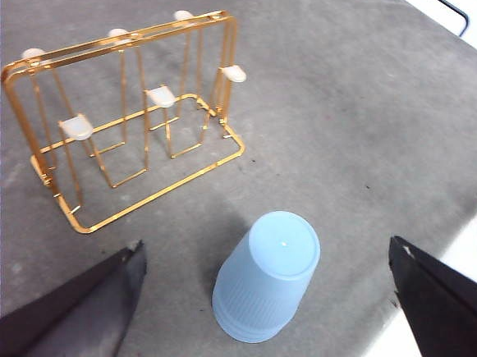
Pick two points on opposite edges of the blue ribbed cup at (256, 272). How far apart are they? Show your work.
Actual size ≈ 7.2 cm
Opposite edges: (228, 258), (302, 295)
Size in pixels = √((302 − 228)² + (295 − 258)²) = 83 px
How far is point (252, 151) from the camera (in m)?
0.52
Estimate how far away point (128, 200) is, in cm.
44.0
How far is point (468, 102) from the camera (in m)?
0.71
